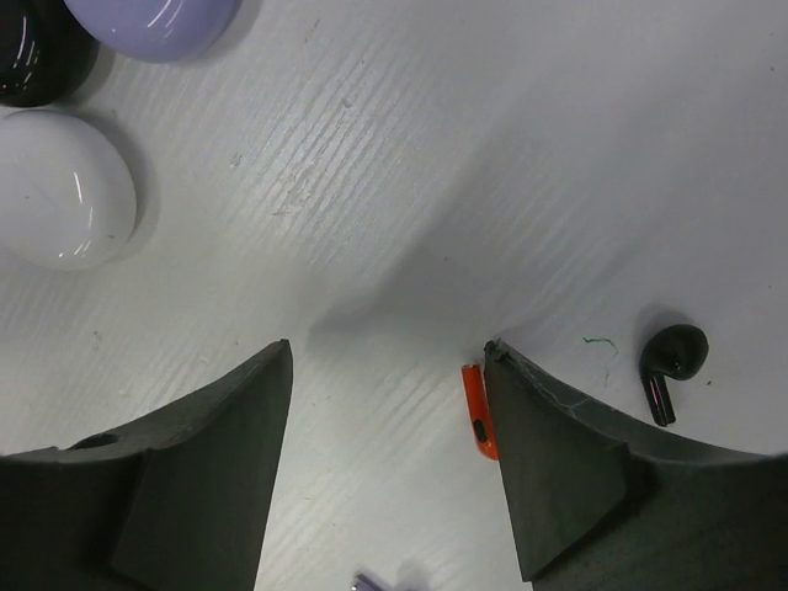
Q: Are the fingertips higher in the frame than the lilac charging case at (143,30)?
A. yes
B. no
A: B
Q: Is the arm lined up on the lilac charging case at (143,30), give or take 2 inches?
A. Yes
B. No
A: B
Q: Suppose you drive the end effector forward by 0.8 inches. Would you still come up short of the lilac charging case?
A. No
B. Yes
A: B
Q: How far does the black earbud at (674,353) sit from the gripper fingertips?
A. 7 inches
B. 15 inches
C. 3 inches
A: C
